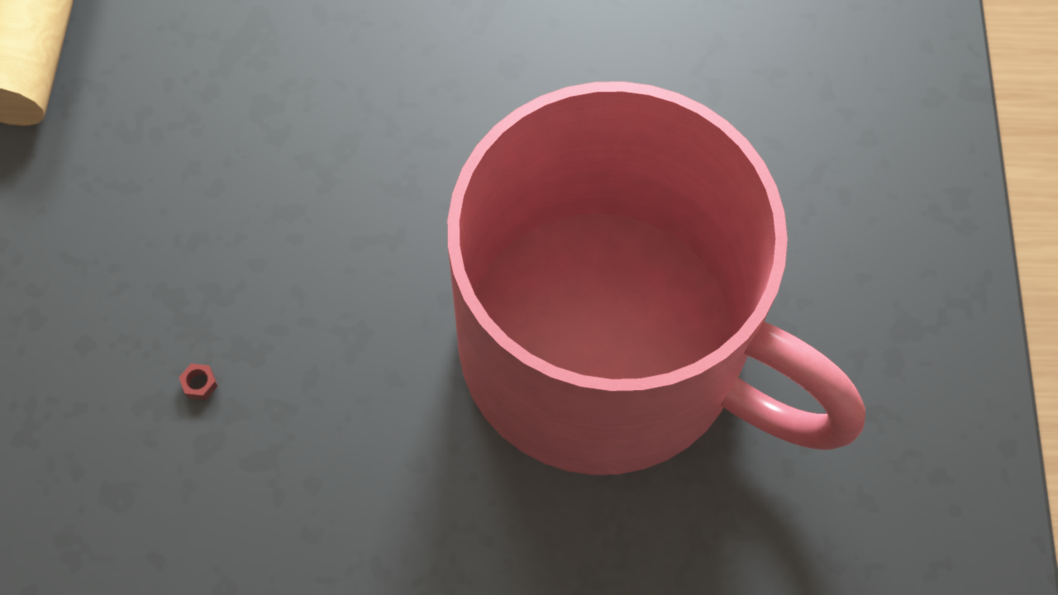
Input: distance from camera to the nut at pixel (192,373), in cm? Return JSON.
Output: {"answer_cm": 43.2}
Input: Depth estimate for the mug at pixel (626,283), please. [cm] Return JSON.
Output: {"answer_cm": 44.4}
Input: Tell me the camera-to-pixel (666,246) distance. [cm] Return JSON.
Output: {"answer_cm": 44.9}
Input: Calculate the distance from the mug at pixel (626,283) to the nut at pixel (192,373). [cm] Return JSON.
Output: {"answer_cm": 13.7}
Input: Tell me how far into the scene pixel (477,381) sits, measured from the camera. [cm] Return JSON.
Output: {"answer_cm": 40.8}
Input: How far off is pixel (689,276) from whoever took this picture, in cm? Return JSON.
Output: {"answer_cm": 44.5}
